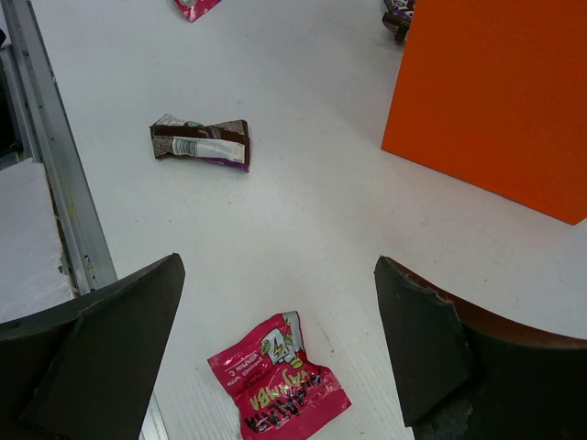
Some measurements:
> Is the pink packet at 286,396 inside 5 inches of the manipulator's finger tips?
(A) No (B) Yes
(A)
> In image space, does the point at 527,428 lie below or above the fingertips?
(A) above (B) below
(B)
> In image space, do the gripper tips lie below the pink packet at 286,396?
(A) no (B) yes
(A)
